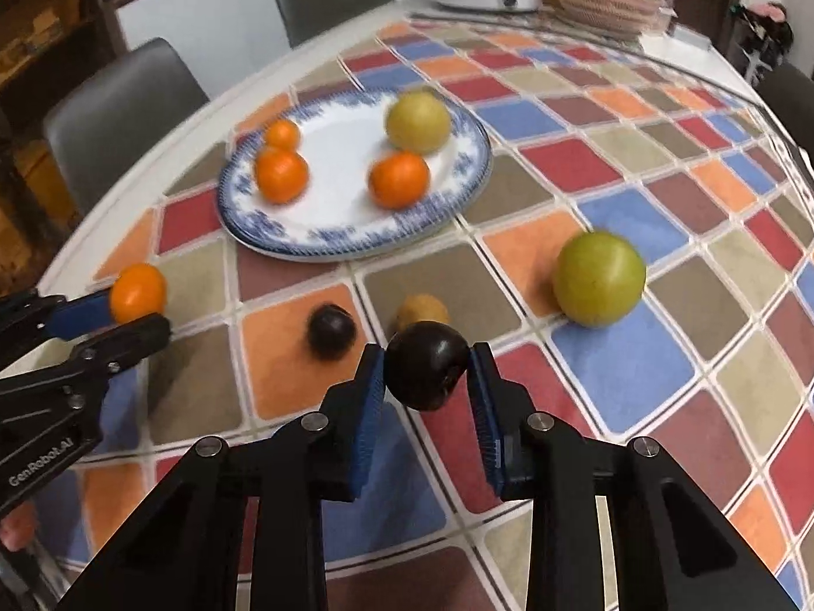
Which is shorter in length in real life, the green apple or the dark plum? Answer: the dark plum
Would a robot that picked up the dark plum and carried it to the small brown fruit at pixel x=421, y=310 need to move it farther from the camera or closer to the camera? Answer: farther
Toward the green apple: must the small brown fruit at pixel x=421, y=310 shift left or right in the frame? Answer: right
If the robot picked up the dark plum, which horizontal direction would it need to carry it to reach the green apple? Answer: right
